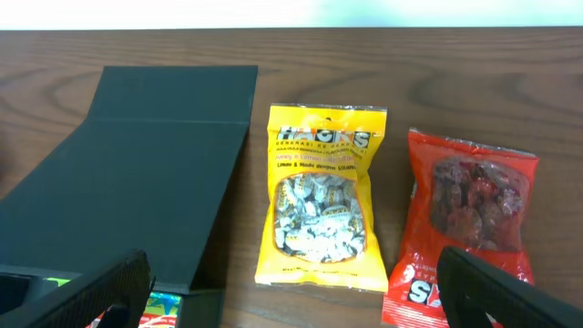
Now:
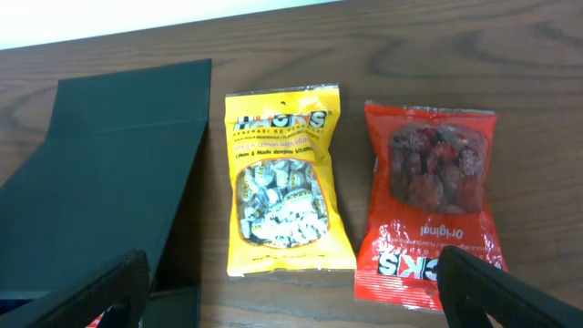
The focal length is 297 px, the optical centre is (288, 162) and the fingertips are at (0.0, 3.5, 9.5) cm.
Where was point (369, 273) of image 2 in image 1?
[398, 298]
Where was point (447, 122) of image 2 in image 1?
[490, 159]
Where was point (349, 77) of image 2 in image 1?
[391, 102]
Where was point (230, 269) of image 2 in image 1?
[259, 276]
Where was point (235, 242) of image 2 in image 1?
[267, 250]
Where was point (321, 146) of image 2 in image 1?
[362, 166]
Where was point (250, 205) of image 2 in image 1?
[286, 215]
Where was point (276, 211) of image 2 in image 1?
[313, 225]
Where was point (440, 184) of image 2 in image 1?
[479, 219]
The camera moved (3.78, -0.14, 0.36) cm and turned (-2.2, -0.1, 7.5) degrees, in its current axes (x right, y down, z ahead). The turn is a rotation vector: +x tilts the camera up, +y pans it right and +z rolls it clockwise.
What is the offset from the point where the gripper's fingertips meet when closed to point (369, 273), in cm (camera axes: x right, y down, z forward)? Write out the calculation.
In image 1: (398, 298)
Lens distortion: small
Corrected for the turn = (398, 298) rotated by (2.2, 0.1, -7.5) degrees = (413, 269)
Shift in x = 413 − 369 = 44 px
Pixels from centre = 413 − 288 = 125 px
Depth = (focal length × move right − pixels from centre × move ahead) ÷ shift = (297 × 3.78 − 125 × 0.36) ÷ 44 = (1122.66 − 45) ÷ 44 = 1077.66 ÷ 44 = 24.5 cm
Right of the camera = (x − centre x) × depth ÷ focal length = (369 − 288) × 24.5 ÷ 297 = 6.7 cm
Down from the camera = (y − centre y) × depth ÷ focal length = (273 − 162) × 24.5 ÷ 297 = 9.2 cm
Offset = (right, down, depth) − fingertips = (6.7, 9.2, 24.5) − (0.0, 3.5, 9.5) = (6.7, 5.7, 15.0) cm
Would the fingertips close on that exact spot? no
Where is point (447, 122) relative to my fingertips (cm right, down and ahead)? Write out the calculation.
In image 1: (490, 159)
Lens distortion: small
Corrected for the turn = (490, 159) rotated by (2.2, 0.1, -7.5) degrees = (488, 121)
Shift in x = 488 − 447 = 41 px
Pixels from centre = 488 − 288 = 200 px
Depth = (focal length × move right − pixels from centre × move ahead) ÷ shift = (297 × 3.78 − 200 × 0.36) ÷ 41 = (1122.66 − 72) ÷ 41 = 1050.66 ÷ 41 = 25.6 cm
Right of the camera = (x − centre x) × depth ÷ focal length = (447 − 288) × 25.6 ÷ 297 = 13.7 cm
Down from the camera = (y − centre y) × depth ÷ focal length = (122 − 162) × 25.6 ÷ 297 = -3.4 cm
Offset = (right, down, depth) − fingertips = (13.7, -3.4, 25.6) − (0.0, 3.5, 9.5) = (13.7, -6.9, 16.1) cm
Would the fingertips close on that exact spot? no
